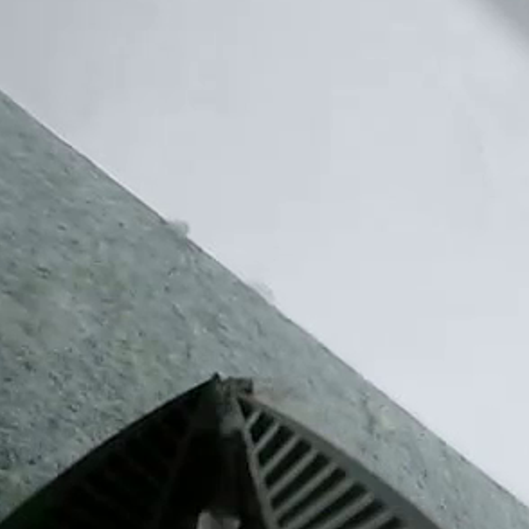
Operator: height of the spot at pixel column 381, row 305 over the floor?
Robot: approximately 0.042 metres
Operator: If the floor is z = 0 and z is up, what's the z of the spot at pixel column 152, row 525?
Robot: approximately 0.135 metres
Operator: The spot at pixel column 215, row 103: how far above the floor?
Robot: approximately 0.073 metres
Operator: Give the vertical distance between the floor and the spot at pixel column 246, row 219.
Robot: approximately 0.031 metres
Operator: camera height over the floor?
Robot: approximately 0.204 metres
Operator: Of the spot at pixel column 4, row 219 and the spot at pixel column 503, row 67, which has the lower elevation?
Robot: the spot at pixel column 4, row 219
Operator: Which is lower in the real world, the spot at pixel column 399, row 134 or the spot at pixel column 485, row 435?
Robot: the spot at pixel column 485, row 435
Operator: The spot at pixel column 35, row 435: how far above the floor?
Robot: approximately 0.000 metres
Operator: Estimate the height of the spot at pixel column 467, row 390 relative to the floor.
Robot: approximately 0.034 metres
